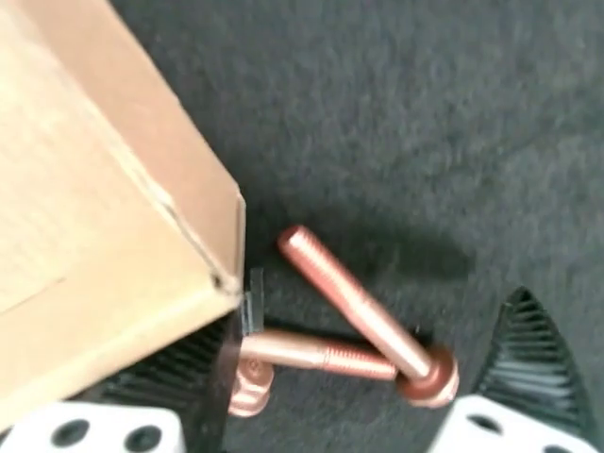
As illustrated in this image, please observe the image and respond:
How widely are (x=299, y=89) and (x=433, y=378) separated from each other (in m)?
0.10

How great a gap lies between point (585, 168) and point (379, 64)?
0.217ft

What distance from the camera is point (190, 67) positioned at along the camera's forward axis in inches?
4.39

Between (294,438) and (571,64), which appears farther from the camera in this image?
(294,438)

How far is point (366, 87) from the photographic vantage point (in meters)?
0.11

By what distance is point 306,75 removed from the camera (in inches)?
4.42

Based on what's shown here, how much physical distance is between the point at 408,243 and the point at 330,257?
0.03 m

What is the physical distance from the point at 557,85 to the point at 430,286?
0.07 metres

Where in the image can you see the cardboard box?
(104, 237)

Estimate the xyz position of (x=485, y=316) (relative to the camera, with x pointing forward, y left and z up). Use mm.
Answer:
(139, -59, -30)

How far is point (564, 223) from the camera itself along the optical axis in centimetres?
12.7

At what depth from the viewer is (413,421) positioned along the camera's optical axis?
15.8 cm

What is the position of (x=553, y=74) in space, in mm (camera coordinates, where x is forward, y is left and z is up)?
(112, -66, 39)

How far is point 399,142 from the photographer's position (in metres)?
0.12

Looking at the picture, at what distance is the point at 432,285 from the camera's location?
13.5cm

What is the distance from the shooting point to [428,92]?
0.374 ft

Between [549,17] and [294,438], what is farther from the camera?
[294,438]
